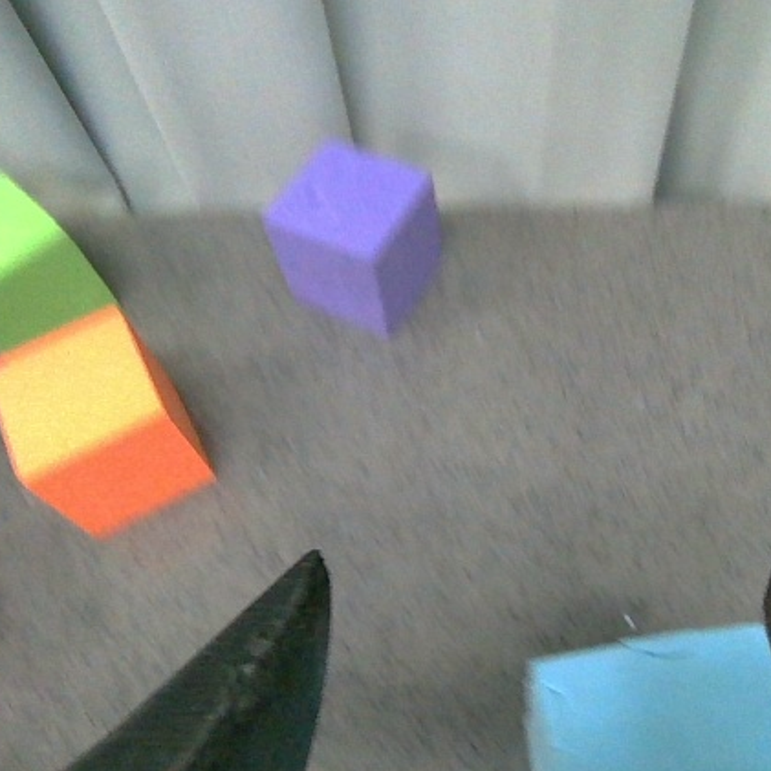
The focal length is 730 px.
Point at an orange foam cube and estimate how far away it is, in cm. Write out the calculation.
Position in the image: (97, 429)
Opposite edges: (46, 333), (138, 518)
Size in the image = √((138 − 46)² + (518 − 333)²) = 207 px
True size ≈ 8.7 cm
Distance from the camera = focal length × true size / size in the image = 730 × 8.7 / 207 = 30.7 cm
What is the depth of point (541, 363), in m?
0.37
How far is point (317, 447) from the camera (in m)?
0.34
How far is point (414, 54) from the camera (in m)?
0.35
